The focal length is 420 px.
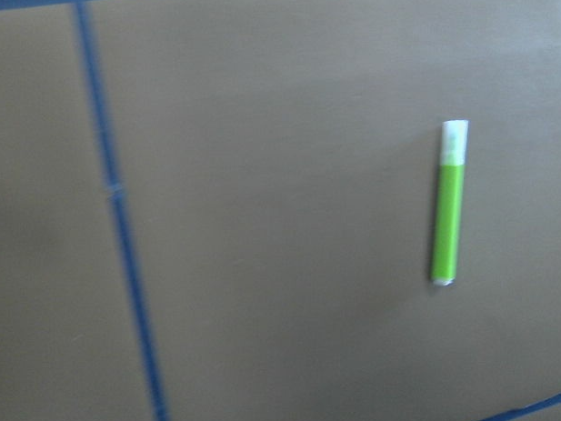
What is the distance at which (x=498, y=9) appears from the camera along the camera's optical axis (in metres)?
0.349

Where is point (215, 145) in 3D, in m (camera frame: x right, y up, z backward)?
(-0.048, 0.049, -0.314)

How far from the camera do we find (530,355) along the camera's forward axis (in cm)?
37.6

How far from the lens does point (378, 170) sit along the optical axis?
0.338 m

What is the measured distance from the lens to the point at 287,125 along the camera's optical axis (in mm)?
323

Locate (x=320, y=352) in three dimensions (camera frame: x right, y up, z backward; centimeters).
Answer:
(3.2, -11.4, -34.0)

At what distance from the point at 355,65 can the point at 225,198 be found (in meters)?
0.145

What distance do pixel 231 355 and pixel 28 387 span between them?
145 millimetres

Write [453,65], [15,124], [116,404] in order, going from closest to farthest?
[15,124] < [116,404] < [453,65]

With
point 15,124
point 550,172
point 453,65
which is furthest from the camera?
point 550,172

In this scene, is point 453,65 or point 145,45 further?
point 453,65

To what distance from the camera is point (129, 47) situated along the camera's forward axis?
0.298m

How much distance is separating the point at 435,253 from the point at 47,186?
0.300m

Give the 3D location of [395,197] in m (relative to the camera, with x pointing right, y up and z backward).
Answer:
(0.093, 0.010, -0.342)

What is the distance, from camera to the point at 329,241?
13.18 inches

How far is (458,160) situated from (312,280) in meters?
0.153

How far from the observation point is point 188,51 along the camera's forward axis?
306 millimetres

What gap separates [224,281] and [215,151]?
0.098 meters

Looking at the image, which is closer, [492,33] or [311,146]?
[311,146]

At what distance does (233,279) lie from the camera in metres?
0.323

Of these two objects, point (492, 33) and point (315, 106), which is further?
point (492, 33)

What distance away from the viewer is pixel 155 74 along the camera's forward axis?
11.92 inches

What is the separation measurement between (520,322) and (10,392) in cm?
41.1
